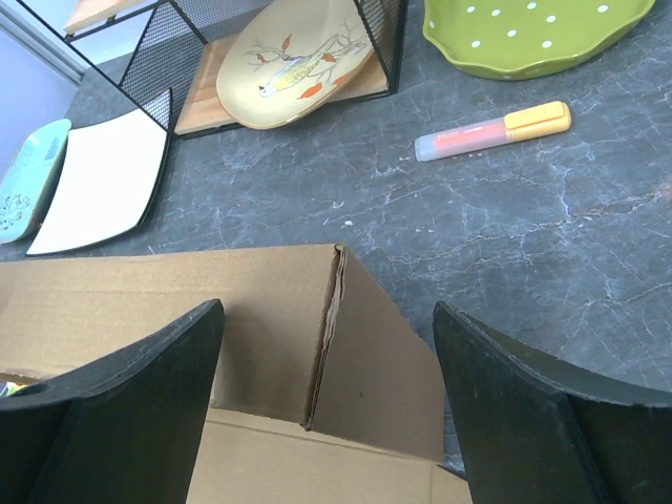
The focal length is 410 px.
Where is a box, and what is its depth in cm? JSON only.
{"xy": [320, 354], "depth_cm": 12.8}
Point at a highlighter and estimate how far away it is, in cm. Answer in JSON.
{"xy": [544, 120], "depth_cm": 30.4}
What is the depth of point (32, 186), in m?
0.625
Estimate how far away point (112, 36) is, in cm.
70.2
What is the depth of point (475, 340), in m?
0.106
